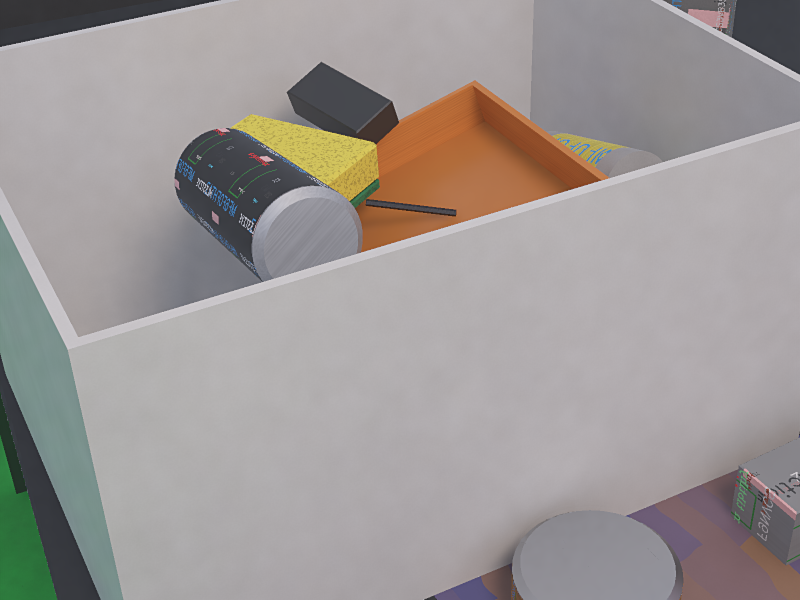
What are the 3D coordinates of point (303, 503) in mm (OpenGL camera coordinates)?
(-45, -94, -595)

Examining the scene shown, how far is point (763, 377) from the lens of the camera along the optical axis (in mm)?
712

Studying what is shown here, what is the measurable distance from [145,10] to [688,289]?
85.9 cm

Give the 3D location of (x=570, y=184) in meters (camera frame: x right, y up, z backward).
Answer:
(0.092, 0.062, -0.695)

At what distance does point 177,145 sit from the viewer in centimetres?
80.6

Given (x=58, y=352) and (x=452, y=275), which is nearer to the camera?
(x=58, y=352)

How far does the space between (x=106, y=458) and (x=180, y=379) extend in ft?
0.148

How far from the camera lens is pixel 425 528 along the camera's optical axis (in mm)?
644

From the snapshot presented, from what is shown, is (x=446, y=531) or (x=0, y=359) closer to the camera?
(x=446, y=531)

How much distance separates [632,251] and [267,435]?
0.193m

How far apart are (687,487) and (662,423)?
62 millimetres

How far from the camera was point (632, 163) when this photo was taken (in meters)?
0.710

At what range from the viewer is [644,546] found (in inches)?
25.64

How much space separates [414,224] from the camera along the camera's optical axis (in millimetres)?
723

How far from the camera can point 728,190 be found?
24.42 inches

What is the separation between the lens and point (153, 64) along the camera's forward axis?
2.529 feet

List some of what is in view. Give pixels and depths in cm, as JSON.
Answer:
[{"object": "can", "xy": [264, 205], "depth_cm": 56.6}, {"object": "box", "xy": [342, 105], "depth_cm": 75.7}]

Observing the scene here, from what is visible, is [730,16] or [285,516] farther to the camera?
[730,16]
